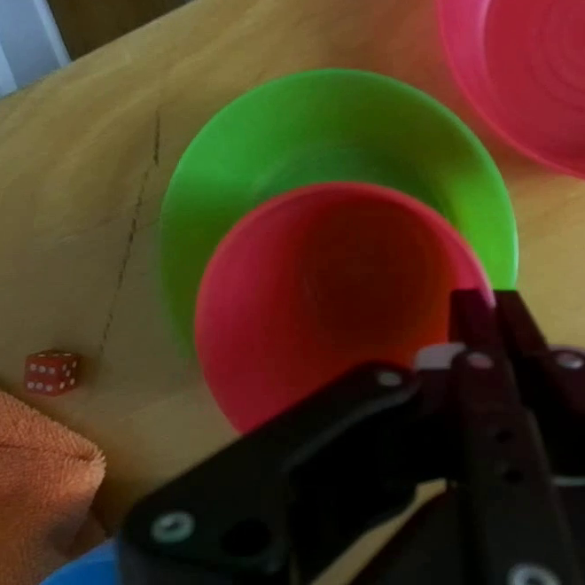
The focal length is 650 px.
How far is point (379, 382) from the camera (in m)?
0.117
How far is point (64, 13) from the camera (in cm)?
110.2
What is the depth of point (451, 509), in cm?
8.9
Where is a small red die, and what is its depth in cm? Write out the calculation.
Location: (50, 366)
Edge pixels: (47, 395), (54, 350)
Size in pixels = sqrt((54 - 47)^2 + (395 - 350)^2) = 46 px
True size ≈ 1.8 cm
Distance from the camera = focal length * true size / size in pixels = 650 * 1.8 / 46 = 25.4 cm
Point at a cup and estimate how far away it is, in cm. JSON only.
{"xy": [338, 267], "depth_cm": 23.5}
